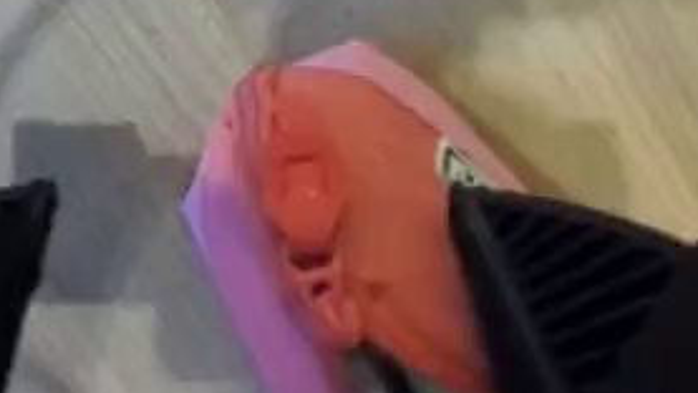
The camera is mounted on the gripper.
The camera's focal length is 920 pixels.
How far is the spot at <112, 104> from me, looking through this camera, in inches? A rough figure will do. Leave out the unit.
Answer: 11
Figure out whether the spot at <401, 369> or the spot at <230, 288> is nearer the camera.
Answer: spot at <401, 369>
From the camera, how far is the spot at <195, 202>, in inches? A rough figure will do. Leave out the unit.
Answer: 11
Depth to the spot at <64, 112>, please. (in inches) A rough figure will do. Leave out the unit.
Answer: 11
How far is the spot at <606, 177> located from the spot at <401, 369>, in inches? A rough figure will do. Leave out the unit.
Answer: 5
